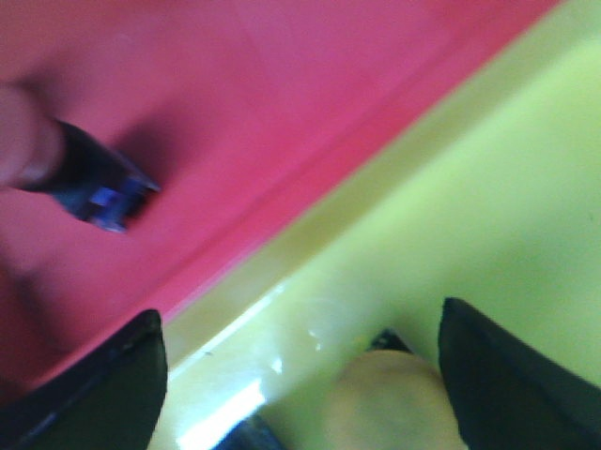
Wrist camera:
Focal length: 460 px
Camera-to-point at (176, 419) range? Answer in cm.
roughly 20.8 centimetres
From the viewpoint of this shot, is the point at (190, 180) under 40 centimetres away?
yes
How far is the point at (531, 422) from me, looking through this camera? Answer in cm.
roughly 7.4 centimetres
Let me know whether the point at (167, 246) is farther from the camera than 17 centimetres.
yes
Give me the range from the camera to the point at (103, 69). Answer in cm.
roughly 24.8 centimetres
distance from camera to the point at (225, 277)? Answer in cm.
roughly 18.5 centimetres
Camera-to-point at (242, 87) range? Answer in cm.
roughly 23.3 centimetres
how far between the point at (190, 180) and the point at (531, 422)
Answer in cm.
roughly 18.5 centimetres
